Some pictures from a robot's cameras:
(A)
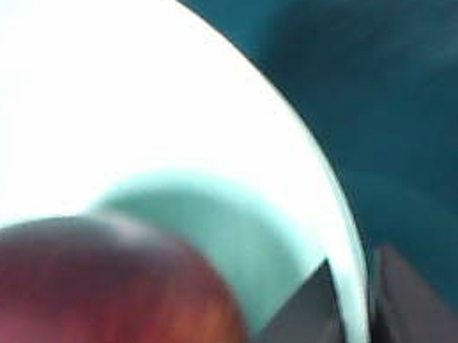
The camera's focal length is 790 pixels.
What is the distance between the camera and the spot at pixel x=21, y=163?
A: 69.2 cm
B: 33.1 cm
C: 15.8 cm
C: 15.8 cm
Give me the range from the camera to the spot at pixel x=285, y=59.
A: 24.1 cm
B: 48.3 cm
A: 24.1 cm
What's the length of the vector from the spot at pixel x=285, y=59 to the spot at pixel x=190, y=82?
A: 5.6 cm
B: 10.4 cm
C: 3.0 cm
B: 10.4 cm
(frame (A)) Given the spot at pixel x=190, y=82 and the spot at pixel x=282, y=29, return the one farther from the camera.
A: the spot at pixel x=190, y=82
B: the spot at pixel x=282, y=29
B: the spot at pixel x=282, y=29
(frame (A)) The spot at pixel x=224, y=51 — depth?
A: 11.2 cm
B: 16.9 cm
A: 11.2 cm
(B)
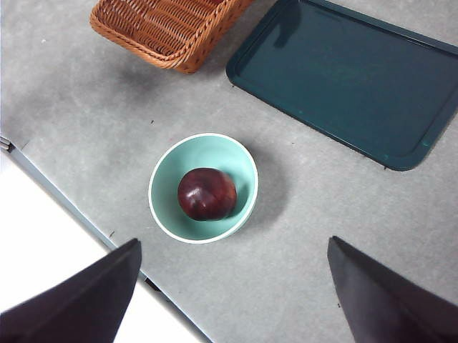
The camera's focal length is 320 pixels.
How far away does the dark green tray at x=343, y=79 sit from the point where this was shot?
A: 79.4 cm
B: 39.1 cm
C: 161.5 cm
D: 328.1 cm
B: 39.1 cm
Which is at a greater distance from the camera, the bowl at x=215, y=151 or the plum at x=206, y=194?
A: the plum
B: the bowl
B: the bowl
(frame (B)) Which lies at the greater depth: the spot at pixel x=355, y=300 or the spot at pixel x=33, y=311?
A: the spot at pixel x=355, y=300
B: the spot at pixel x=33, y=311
A: the spot at pixel x=355, y=300
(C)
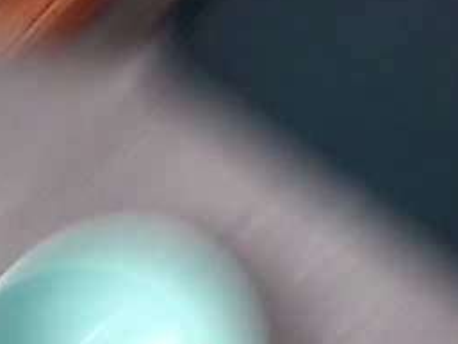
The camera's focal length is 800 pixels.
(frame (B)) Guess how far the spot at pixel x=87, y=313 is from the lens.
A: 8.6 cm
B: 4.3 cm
A: 8.6 cm
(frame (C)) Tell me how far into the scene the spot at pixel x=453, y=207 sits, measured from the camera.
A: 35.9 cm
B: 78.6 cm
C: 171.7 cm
A: 35.9 cm
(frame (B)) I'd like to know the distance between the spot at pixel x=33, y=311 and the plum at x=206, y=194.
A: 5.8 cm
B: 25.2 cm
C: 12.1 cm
B: 25.2 cm
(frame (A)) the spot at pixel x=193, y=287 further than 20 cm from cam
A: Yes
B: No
B: No
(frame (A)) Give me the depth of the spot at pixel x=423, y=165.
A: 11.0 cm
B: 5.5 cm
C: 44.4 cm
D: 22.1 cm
D: 22.1 cm
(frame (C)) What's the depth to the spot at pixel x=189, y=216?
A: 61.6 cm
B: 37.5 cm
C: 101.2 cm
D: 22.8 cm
B: 37.5 cm
